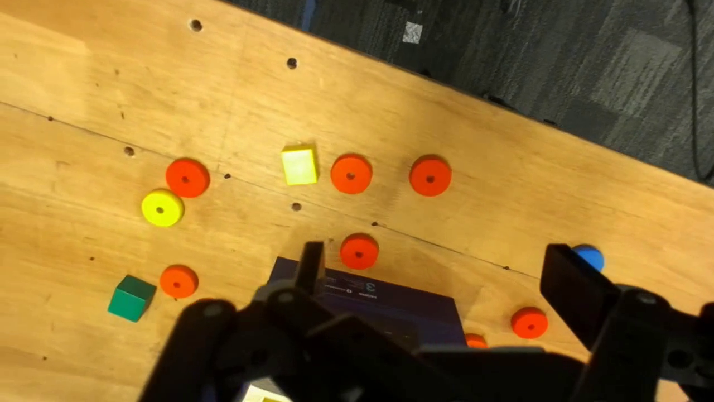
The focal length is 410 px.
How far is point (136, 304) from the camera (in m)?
0.42
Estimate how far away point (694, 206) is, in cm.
38.1
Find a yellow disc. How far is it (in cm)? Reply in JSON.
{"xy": [162, 208], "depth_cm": 38.6}
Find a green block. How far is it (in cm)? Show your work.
Location: (132, 298)
Endpoints: (123, 318), (139, 279)
Size in pixels = sqrt((139 - 123)^2 + (318 - 279)^2) = 42 px
Physical size: about 4.2 cm
Distance = focal length * physical size / size in pixels = 410 * 4.2 / 42 = 41.0 cm
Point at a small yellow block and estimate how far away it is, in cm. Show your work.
Location: (299, 165)
Endpoints: (297, 145), (301, 184)
Size in pixels = sqrt((301 - 297)^2 + (184 - 145)^2) = 39 px
Physical size: about 3.5 cm
Distance = focal length * physical size / size in pixels = 410 * 3.5 / 39 = 36.8 cm
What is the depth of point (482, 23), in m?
1.10
